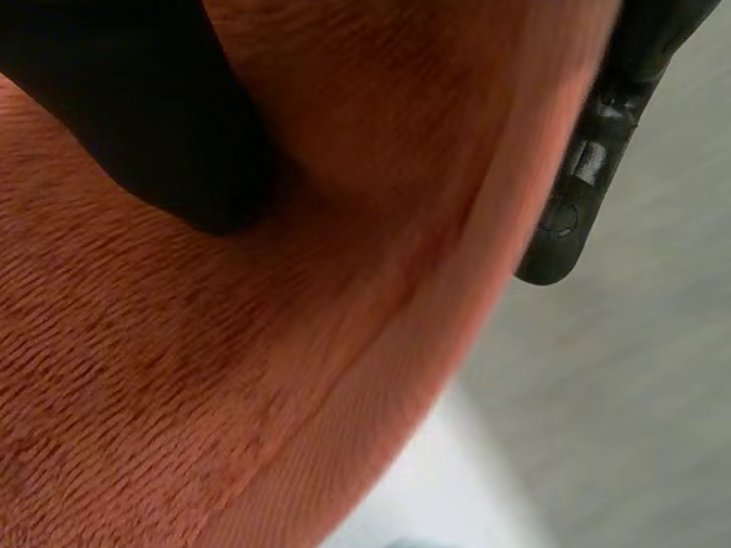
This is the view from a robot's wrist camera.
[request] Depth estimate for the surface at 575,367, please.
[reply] 559 millimeters
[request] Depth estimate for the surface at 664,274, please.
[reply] 506 millimeters
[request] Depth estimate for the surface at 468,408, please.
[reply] 521 millimeters
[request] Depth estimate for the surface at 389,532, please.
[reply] 364 millimeters
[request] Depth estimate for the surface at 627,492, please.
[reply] 561 millimeters
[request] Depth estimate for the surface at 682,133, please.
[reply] 476 millimeters
